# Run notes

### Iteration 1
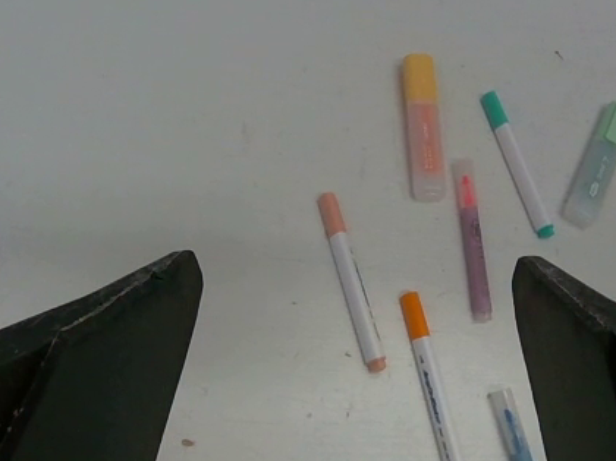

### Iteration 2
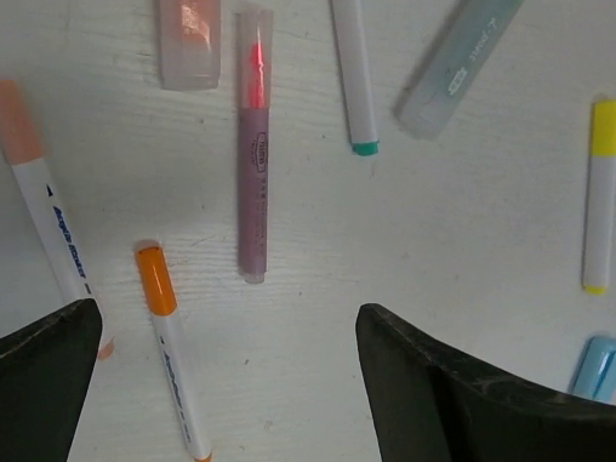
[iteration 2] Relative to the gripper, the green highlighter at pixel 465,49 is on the right.
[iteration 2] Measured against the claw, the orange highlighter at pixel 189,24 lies left.
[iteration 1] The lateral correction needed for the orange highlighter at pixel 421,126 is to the right.
